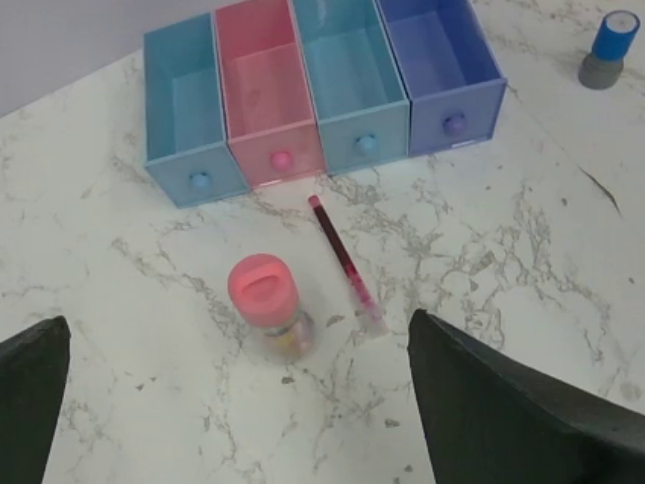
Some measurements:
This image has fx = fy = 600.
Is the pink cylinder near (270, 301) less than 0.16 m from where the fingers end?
Nope.
